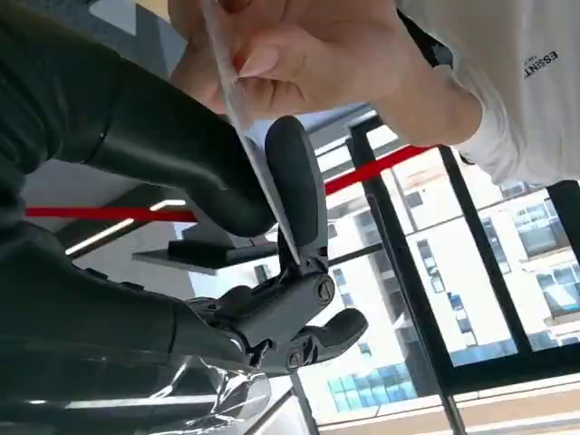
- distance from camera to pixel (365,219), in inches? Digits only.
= 136.9
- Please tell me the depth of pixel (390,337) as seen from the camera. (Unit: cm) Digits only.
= 326.8
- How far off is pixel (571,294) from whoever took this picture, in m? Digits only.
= 2.598
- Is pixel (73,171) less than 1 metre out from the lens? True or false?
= false
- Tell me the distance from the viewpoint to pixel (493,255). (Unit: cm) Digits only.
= 285.3
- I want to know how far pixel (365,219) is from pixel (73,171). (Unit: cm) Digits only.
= 229.8
